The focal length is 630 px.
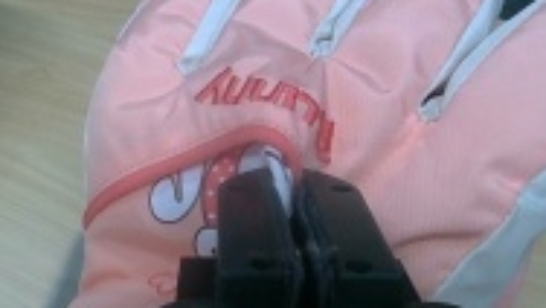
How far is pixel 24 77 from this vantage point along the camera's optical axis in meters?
0.387

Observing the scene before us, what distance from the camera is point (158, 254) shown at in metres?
0.134

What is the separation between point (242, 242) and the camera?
0.282 feet

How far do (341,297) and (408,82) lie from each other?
3.18 inches

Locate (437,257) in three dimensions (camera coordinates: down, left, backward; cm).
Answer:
(2.1, -3.2, -12.7)

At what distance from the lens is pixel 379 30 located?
0.155 meters

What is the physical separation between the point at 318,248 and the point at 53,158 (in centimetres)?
28.9

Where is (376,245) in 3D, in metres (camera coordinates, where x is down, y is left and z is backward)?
(0.012, -0.014, -0.086)

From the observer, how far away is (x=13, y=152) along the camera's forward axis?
0.345 m

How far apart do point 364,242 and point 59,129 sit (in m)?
0.307

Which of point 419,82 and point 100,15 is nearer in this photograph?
point 419,82

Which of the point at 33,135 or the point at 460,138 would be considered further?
the point at 33,135

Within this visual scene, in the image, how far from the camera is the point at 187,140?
139 mm

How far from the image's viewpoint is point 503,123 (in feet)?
0.441

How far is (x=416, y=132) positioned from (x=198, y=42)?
0.058m

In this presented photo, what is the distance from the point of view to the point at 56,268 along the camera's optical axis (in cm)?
29.9
